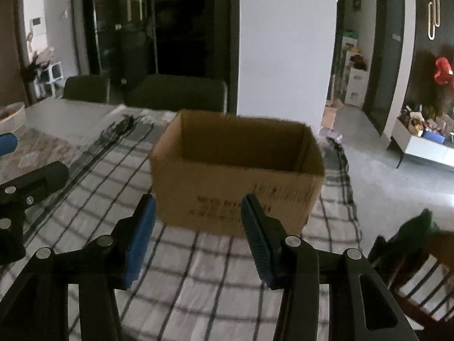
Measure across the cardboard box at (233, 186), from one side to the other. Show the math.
True span ≈ 19.8 cm
Opposite edges: (228, 235), (242, 117)
Span in the image = √((242 - 228)² + (235 - 117)²) = 119 px
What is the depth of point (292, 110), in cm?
133.2
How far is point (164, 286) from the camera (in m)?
0.257
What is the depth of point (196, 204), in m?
0.301
